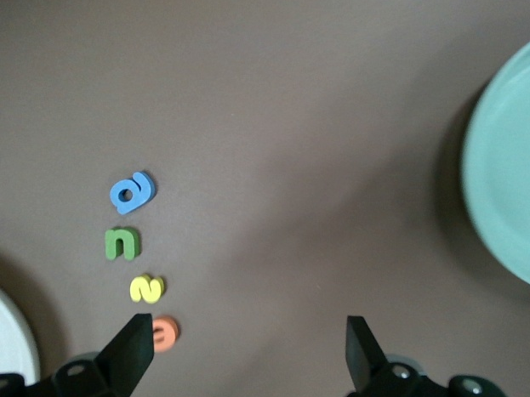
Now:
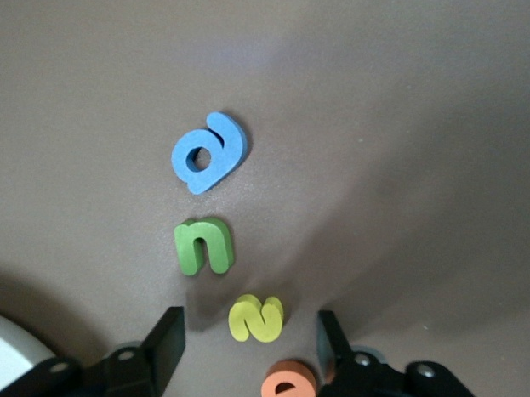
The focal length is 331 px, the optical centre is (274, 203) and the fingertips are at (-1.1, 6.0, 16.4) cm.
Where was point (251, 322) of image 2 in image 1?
[143, 290]
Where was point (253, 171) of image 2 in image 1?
[156, 205]
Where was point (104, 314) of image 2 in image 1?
[50, 279]
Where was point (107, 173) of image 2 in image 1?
[69, 194]
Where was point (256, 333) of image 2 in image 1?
[145, 297]
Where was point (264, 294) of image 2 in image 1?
[153, 274]
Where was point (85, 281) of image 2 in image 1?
[42, 257]
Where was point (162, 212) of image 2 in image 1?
[99, 221]
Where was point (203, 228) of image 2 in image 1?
[123, 233]
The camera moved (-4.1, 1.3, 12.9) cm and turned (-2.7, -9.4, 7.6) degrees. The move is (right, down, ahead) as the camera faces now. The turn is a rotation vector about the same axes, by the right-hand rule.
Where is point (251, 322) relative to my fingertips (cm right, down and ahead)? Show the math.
Match in image 1: (143, 290)
Lens distortion: small
Corrected for the turn = (143, 290) rotated by (2.7, 9.4, -7.6) degrees = (214, 282)
Disparity in y = 282 - 322 = -40 px
Pixels from centre = 282 - 203 = 79 px
Depth = (focal length * move down - pixels from centre * move ahead) / disparity = (331 * 1.3 - 79 * 12.9) / (-40) = (430.3 - 1019.1) / (-40) = -588.8 / (-40) = 14.7 cm
Right of the camera = (x - centre x) * depth / focal length = (251 - 274) * 14.7 / 331 = -1.0 cm
Down from the camera = (y - centre y) * depth / focal length = (322 - 203) * 14.7 / 331 = 5.3 cm
Offset = (right, down, depth) - fingertips = (-1.0, 5.3, 14.7) - (-1.1, 6.0, 16.4) = (0.1, -0.7, -1.7) cm
Is that point where the fingertips would close? yes
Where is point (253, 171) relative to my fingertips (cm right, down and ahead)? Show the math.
Match in image 1: (156, 205)
Lens distortion: small
Corrected for the turn = (156, 205) rotated by (2.7, 9.4, -7.6) degrees = (214, 201)
Disparity in x = 214 - 253 = -39 px
Pixels from centre = 214 - 274 = -60 px
Depth = (focal length * move right - pixels from centre * move ahead) / disparity = (331 * (-4.1) - (-60) * 12.9) / (-39) = (-1357.1 - (-774)) / (-39) = -583.1 / (-39) = 15.0 cm
Right of the camera = (x - centre x) * depth / focal length = (253 - 274) * 15.0 / 331 = -1.0 cm
Down from the camera = (y - centre y) * depth / focal length = (171 - 203) * 15.0 / 331 = -1.5 cm
Offset = (right, down, depth) - fingertips = (-1.0, -1.5, 15.0) - (-1.1, 6.0, 16.4) = (0.1, -7.5, -1.4) cm
Is that point where the fingertips would close? no
